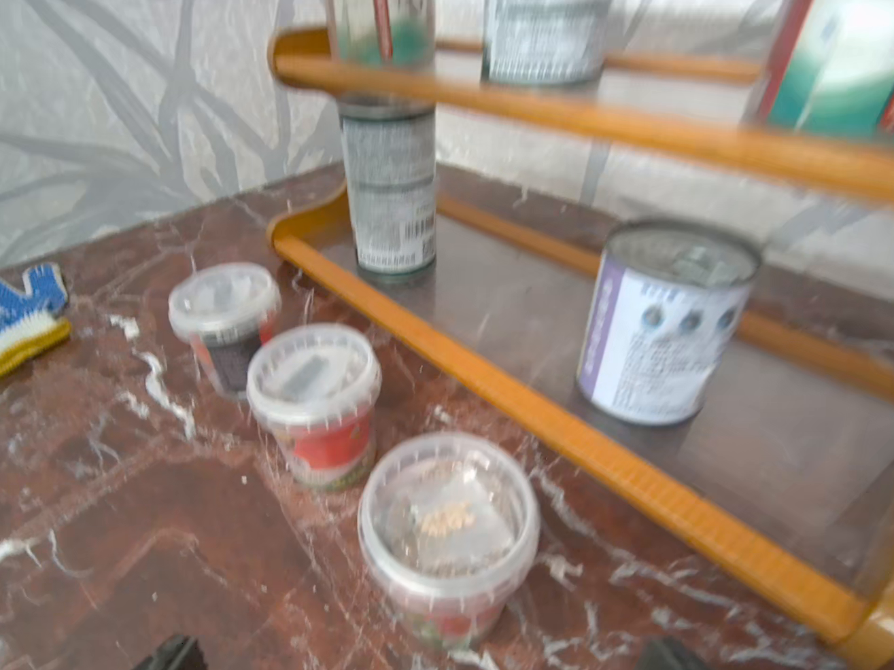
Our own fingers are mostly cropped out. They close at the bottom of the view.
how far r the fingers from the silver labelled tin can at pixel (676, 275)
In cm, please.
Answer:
20.2 cm
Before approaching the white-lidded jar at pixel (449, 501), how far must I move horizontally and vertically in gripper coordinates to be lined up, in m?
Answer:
0.011 m to the right, 0.031 m down
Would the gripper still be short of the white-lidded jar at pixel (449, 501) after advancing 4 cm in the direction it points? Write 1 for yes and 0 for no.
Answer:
1
